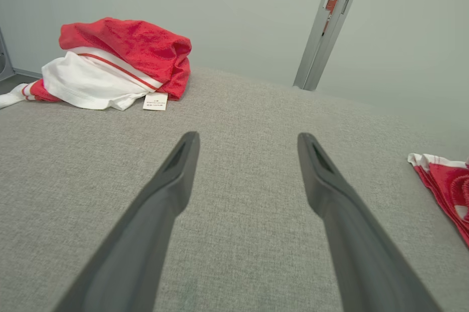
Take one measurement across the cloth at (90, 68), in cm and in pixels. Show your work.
True span ≈ 9.9 cm
Endpoints: (90, 109), (91, 23)
Apparent span = √((91 - 90)² + (109 - 23)²) = 86 px
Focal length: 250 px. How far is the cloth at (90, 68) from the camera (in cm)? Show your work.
Distance = focal length · true span / apparent span = 250 · 9.9 / 86 = 28.8 cm
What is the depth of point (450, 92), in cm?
71.7
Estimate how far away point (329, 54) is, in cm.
69.5
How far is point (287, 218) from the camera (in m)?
0.206
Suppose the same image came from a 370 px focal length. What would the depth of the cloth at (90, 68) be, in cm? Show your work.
Distance = focal length · true span / apparent span = 370 · 9.9 / 86 = 42.6 cm
